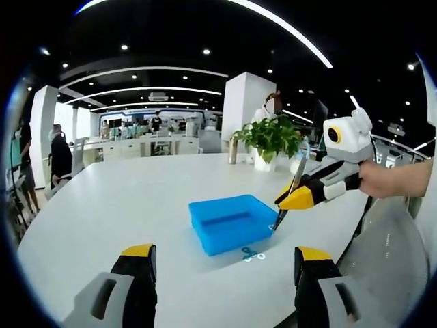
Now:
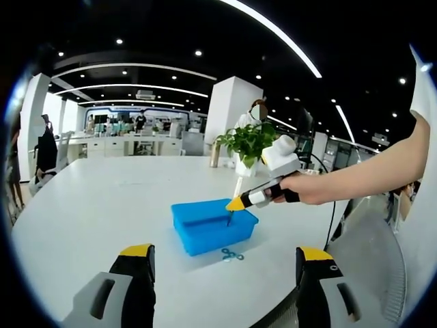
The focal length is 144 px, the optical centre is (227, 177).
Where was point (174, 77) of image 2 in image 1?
[185, 77]
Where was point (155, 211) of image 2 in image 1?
[172, 210]
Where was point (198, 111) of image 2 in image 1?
[213, 109]
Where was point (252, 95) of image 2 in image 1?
[266, 89]
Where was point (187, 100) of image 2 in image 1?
[201, 99]
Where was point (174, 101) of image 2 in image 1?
[188, 101]
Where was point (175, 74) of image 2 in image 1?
[185, 74]
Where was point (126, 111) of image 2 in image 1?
[140, 113]
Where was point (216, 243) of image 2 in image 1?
[235, 242]
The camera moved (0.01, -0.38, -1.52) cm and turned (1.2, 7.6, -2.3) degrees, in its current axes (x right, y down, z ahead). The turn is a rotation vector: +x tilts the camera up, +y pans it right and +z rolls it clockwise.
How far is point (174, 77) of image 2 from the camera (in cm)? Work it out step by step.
In image 1: (185, 77)
Lens distortion: too large to triangulate
Depth by eye ≈ 317.9 cm
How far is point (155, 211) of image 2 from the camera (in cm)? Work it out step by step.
In image 1: (172, 210)
Lens distortion: too large to triangulate
Depth by eye ≈ 36.2 cm
